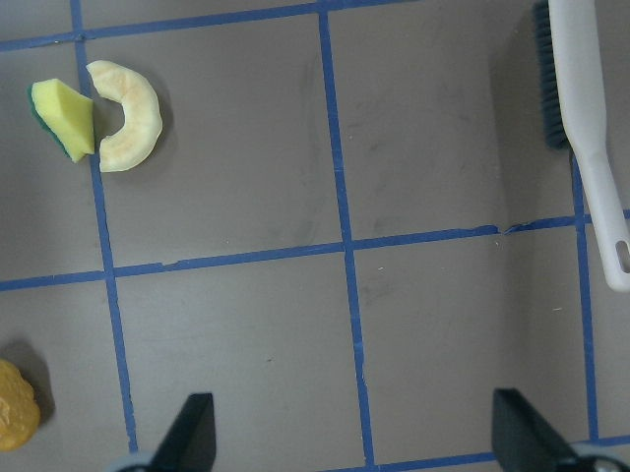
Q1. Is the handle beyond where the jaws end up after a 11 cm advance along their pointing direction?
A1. Yes.

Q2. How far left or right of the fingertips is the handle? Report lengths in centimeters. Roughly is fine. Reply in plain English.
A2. My estimate is 24 cm to the right.

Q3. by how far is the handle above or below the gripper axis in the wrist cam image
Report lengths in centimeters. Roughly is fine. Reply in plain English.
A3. That's 6 cm up, gripper frame.

